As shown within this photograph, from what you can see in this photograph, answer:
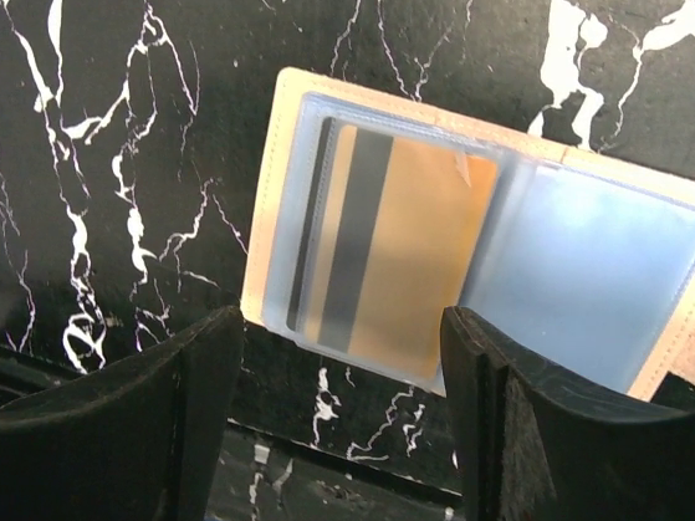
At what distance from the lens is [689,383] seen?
6.38 inches

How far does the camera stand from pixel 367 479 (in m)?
0.227

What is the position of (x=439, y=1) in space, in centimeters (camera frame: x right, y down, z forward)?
(2.9, -8.2, 15.3)

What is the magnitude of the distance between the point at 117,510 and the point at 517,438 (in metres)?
0.062

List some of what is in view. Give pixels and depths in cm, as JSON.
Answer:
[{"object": "orange-brown credit card", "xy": [397, 250], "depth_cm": 17.4}, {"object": "card holder", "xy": [497, 256], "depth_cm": 16.4}]

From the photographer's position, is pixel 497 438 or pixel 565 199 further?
pixel 565 199

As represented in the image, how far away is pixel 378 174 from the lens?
0.168 m

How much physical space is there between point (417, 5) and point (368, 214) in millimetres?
70

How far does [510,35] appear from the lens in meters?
0.149

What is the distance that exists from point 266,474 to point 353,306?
0.382ft

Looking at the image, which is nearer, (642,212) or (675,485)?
(675,485)

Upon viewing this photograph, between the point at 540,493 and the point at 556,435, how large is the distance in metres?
0.012

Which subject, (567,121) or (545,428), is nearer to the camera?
(545,428)

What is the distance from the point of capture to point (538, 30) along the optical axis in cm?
14.6

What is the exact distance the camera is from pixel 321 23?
0.167m

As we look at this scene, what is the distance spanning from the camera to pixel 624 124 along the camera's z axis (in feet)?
0.480

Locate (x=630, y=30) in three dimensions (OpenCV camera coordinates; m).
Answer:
(0.083, -0.067, 0.138)

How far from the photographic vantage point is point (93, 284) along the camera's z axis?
240 millimetres
